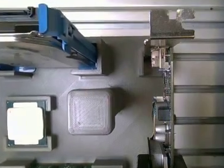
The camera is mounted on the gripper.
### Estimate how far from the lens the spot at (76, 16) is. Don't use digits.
Three hundred five millimetres.

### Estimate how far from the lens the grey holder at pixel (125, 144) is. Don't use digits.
Two hundred eighty-seven millimetres.

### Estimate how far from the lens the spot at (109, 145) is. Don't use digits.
Two hundred ninety millimetres.

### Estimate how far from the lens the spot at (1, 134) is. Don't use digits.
Three hundred six millimetres.

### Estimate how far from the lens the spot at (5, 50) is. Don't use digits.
One hundred eighty-two millimetres.

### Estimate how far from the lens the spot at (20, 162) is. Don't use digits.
Two hundred eighty-seven millimetres.

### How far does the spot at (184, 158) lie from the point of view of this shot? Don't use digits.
Two hundred eighty-four millimetres.

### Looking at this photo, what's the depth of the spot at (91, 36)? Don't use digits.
Two hundred ninety-four millimetres.

